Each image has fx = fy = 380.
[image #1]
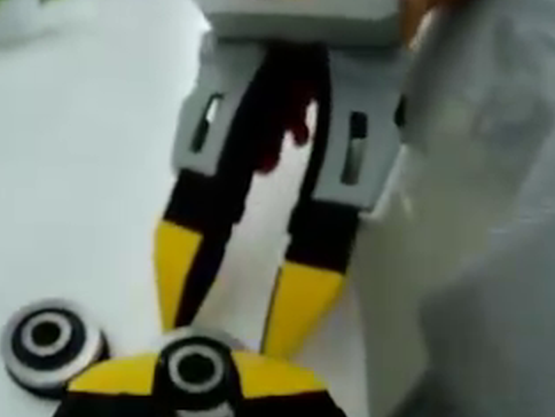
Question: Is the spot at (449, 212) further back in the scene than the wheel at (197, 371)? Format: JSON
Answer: {"value": true}

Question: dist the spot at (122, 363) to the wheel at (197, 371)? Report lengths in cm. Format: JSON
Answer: {"value_cm": 3.8}

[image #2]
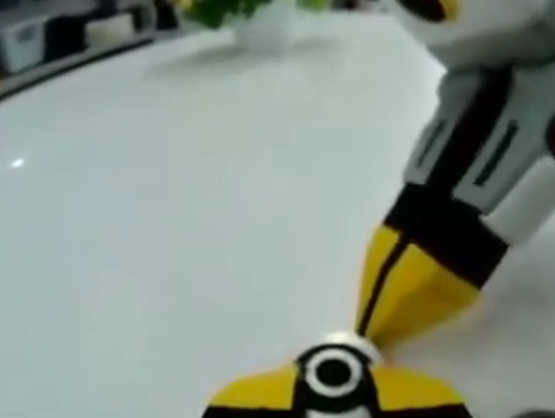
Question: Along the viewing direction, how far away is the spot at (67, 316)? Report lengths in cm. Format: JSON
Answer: {"value_cm": 18.3}

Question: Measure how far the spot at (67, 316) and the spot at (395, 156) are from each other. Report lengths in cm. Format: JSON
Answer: {"value_cm": 26.9}

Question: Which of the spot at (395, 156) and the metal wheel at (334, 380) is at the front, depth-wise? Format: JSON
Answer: {"value": "metal wheel at (334, 380)"}

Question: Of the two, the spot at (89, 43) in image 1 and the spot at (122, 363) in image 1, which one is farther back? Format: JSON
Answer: {"value": "spot at (89, 43) in image 1"}

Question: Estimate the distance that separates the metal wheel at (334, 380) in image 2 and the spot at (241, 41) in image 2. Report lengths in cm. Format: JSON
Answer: {"value_cm": 78.9}

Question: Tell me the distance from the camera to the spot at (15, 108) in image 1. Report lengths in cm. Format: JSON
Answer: {"value_cm": 32.3}

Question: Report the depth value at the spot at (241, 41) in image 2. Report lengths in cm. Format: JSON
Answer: {"value_cm": 77.8}

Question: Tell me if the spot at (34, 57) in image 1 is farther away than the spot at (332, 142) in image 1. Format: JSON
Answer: {"value": true}

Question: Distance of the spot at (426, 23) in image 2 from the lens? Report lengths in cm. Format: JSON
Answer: {"value_cm": 12.4}

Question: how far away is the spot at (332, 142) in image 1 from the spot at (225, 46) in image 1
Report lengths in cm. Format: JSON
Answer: {"value_cm": 6.2}

